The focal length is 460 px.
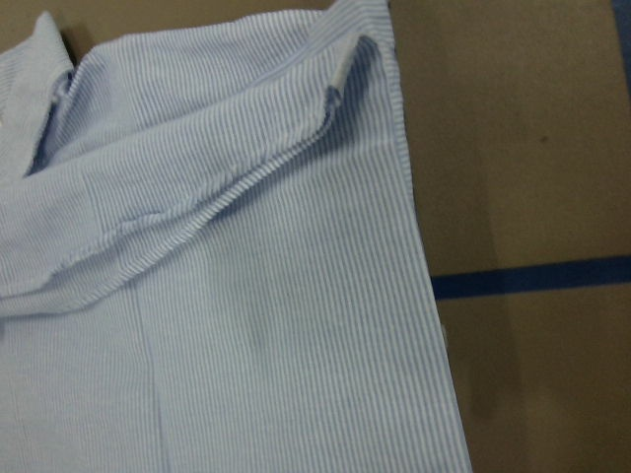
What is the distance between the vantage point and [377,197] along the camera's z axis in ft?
0.618

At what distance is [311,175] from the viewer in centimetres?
20.2

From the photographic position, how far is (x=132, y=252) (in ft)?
0.804

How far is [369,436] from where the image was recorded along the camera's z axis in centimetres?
18.8

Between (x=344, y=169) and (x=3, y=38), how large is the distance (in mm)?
270

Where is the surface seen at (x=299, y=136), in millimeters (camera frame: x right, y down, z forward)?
(-8, -42, 195)

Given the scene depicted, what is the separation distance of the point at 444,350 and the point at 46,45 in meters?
0.285

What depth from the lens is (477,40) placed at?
0.180m

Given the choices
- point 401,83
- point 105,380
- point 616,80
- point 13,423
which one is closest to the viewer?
point 616,80

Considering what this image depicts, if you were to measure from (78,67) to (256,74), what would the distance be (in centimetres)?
12.3

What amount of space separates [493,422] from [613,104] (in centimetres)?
12.5

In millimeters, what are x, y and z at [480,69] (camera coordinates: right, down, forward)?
(65, -65, 180)

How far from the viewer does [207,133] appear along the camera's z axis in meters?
0.213

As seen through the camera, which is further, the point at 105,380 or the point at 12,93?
the point at 12,93

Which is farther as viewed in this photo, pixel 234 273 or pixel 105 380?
pixel 105 380

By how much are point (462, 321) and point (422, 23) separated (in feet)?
0.405

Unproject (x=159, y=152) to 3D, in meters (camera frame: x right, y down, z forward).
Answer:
(-0.077, -0.041, 0.224)

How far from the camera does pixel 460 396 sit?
0.181 metres

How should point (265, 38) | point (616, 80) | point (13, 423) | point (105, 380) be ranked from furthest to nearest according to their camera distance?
point (13, 423), point (105, 380), point (265, 38), point (616, 80)

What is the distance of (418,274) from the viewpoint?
180 millimetres

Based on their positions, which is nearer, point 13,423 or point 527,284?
point 527,284

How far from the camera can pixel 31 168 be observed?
282 millimetres

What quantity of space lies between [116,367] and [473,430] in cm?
18.5
